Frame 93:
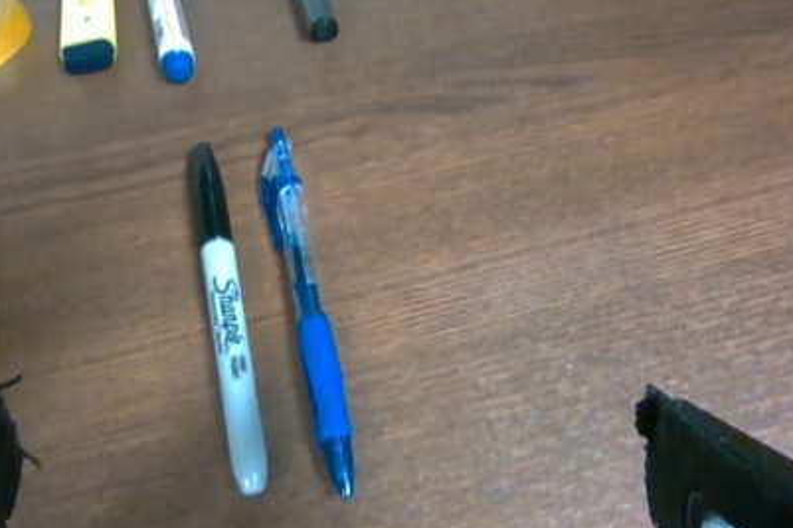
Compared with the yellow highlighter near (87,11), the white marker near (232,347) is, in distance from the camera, closer.
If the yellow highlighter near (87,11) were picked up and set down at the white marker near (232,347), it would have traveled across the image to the right.
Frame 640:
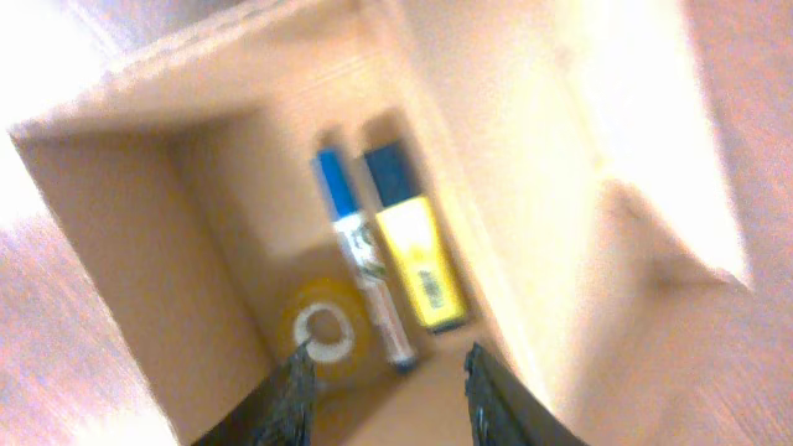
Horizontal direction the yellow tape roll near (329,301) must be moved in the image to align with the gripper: right.
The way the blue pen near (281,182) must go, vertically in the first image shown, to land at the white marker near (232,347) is down.
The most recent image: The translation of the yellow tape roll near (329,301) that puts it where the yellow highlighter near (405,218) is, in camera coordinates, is 4.4 centimeters to the right, 4.8 centimeters up and 1.0 centimeters back.
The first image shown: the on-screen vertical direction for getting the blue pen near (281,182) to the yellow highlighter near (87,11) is up
